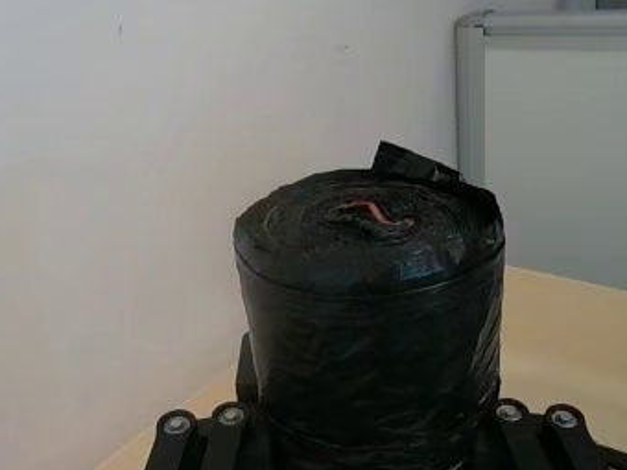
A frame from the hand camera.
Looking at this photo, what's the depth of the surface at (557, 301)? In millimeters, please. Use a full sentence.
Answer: The surface at (557, 301) is at a depth of 628 mm.
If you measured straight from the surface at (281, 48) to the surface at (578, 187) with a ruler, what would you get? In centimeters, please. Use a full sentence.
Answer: The surface at (578, 187) lies at a distance from the surface at (281, 48) of about 42.5 cm.
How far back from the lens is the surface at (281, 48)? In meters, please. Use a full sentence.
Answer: The estimated depth of the surface at (281, 48) from the camera is 0.577 m.
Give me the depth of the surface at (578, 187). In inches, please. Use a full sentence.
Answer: The depth of the surface at (578, 187) is 32.7 in.
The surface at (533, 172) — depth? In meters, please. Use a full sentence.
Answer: The surface at (533, 172) is at a depth of 0.855 m.
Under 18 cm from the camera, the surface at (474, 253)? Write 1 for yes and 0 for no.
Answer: 1
